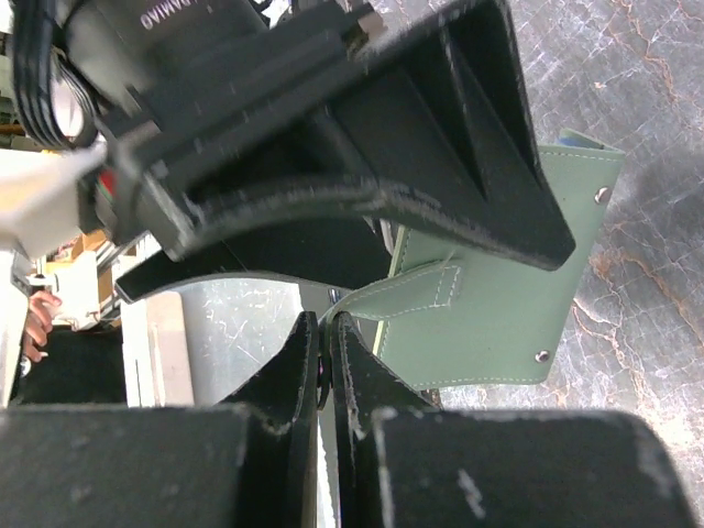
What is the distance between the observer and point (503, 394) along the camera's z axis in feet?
1.073

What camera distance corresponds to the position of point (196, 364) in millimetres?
664

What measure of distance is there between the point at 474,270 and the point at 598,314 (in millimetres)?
157

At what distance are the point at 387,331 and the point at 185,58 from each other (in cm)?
10.0

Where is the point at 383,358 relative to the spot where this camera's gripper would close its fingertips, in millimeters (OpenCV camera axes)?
(18, 14, 11)

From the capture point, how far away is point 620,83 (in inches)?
10.90

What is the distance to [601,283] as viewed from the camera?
28.3cm

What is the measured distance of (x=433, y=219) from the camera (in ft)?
0.387

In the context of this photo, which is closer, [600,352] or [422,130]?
[422,130]

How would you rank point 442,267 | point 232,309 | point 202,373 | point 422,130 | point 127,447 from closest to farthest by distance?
point 127,447
point 422,130
point 442,267
point 232,309
point 202,373

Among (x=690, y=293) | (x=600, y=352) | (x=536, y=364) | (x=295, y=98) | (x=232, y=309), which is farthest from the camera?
(x=232, y=309)

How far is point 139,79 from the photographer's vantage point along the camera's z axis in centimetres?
12.0

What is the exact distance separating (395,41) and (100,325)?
3.375 ft

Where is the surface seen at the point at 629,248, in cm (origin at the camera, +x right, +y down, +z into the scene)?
(15.6, -0.9, 27.2)

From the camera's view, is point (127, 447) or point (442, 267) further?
point (442, 267)

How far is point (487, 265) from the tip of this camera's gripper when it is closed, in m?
0.061

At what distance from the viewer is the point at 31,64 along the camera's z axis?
12.8 cm

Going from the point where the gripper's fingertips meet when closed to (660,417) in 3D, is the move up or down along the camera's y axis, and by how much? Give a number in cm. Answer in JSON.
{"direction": "down", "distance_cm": 6.5}

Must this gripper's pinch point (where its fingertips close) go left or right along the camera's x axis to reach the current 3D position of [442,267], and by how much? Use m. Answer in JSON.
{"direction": "right", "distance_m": 0.038}

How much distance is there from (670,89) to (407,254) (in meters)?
0.201

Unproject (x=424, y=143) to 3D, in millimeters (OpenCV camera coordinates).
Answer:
(18, -31, 122)

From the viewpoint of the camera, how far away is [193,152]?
84 mm

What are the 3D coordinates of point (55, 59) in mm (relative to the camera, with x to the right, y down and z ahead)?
(-84, -58, 130)

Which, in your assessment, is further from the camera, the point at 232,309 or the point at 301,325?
the point at 232,309

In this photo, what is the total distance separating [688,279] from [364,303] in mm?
200

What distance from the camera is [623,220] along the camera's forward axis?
27.5 centimetres
